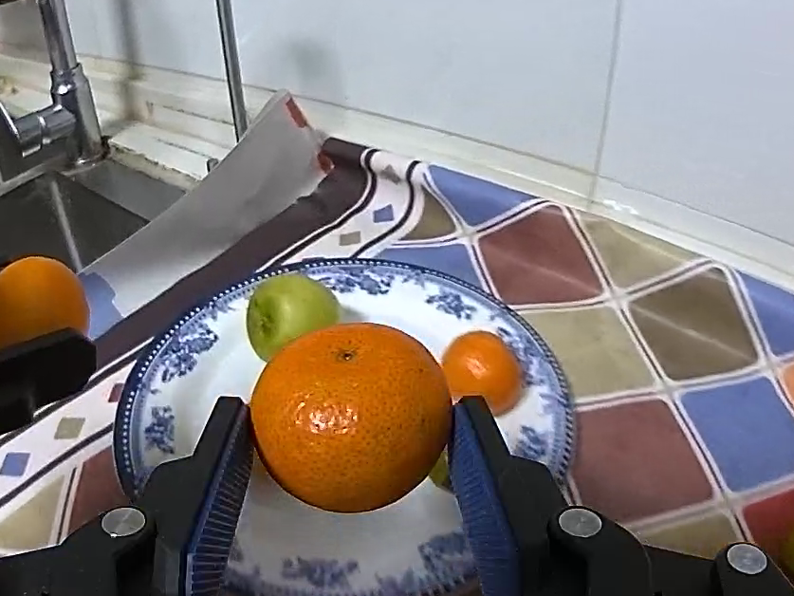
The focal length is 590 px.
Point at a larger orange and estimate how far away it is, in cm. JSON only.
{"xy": [354, 403], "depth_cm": 10.6}
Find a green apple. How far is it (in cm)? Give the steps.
Location: (291, 305)
Endpoints: (246, 331), (325, 287)
Apparent size = √((325 − 246)² + (331 − 287)²) = 90 px
Physical size ≈ 4.6 cm
Depth = focal length × physical size / apparent size = 590 × 4.6 / 90 = 30.2 cm
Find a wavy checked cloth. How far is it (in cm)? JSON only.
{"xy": [708, 378], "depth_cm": 27.9}
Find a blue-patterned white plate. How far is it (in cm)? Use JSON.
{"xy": [296, 557], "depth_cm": 21.0}
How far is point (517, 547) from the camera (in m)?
0.072
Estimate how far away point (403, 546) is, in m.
0.213
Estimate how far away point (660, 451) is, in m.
0.245
